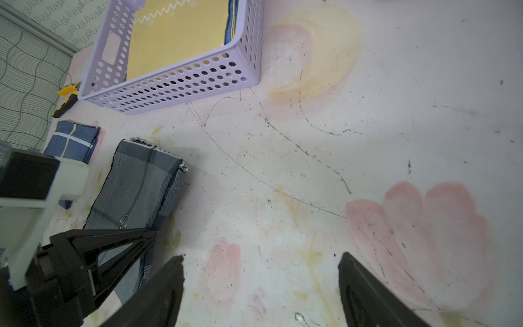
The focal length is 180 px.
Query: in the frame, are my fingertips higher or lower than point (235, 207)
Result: lower
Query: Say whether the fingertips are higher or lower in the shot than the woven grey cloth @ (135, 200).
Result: lower
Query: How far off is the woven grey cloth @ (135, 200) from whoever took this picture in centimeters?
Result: 26.8 cm
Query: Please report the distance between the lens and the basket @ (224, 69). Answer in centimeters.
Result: 24.2 cm
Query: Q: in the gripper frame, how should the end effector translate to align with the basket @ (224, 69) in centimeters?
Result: 4.8 cm left, then 8.0 cm up
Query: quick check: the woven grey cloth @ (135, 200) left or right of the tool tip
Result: left
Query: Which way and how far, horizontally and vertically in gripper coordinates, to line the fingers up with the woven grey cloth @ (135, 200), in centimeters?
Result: 18.3 cm left, then 8.1 cm down
